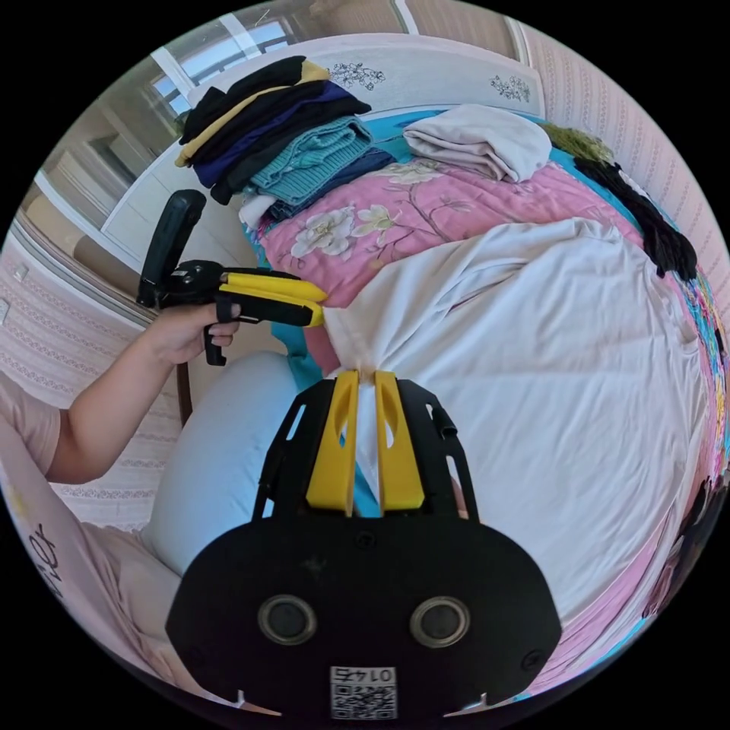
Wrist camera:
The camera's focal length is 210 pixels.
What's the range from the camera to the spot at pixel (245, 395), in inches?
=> Seen from the camera, the spot at pixel (245, 395) lies at a depth of 12.5 inches.
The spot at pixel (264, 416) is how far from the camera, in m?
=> Seen from the camera, the spot at pixel (264, 416) lies at a depth of 0.296 metres.
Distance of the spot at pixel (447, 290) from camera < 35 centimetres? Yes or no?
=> yes
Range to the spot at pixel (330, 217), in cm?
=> The spot at pixel (330, 217) is at a depth of 38.9 centimetres.
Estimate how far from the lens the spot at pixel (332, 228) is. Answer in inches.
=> The estimated depth of the spot at pixel (332, 228) from the camera is 14.8 inches.
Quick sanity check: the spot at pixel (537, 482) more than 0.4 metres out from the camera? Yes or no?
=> no
